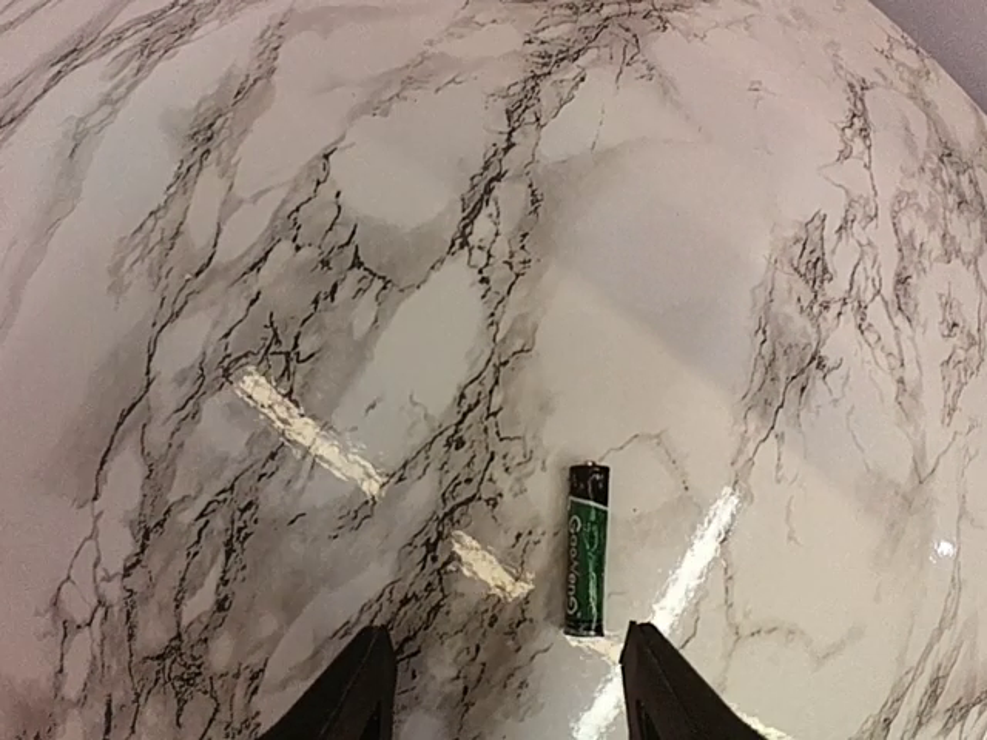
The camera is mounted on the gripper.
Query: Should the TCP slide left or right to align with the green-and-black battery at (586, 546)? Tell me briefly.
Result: Relative to the gripper, the green-and-black battery at (586, 546) is on the right.
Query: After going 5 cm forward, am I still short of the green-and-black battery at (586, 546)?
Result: nope
